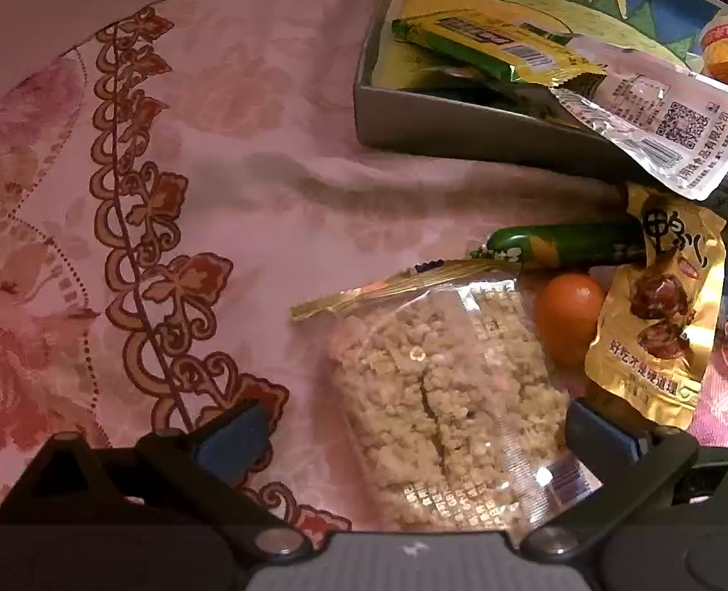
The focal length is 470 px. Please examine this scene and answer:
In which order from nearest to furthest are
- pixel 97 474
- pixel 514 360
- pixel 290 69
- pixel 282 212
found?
pixel 97 474
pixel 514 360
pixel 282 212
pixel 290 69

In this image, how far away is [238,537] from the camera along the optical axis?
64 millimetres

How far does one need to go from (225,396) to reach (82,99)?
189 mm

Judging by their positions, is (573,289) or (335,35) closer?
(573,289)

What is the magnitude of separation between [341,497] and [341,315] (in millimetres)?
63

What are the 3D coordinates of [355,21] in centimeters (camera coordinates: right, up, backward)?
(-0.9, 16.0, -24.0)

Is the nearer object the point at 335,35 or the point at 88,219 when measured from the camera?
the point at 88,219

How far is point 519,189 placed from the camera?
0.19m

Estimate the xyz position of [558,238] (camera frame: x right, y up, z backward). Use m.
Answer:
(0.078, 0.023, -0.176)

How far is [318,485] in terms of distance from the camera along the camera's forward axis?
147mm

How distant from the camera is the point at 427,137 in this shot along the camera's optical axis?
19.3 centimetres

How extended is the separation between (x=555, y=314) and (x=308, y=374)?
8.9 cm

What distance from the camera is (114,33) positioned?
23.1 centimetres

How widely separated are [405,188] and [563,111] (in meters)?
0.07

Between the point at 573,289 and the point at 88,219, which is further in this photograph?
the point at 88,219

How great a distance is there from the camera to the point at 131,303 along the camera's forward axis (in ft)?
0.54

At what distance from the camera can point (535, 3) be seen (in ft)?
0.91

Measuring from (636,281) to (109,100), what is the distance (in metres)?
0.27

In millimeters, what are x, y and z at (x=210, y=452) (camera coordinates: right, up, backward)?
(-37, -36, -102)

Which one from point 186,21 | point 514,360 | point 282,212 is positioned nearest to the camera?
point 514,360

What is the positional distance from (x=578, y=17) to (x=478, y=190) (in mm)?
210

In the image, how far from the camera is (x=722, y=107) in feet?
0.49

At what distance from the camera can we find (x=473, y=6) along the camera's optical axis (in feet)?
0.88
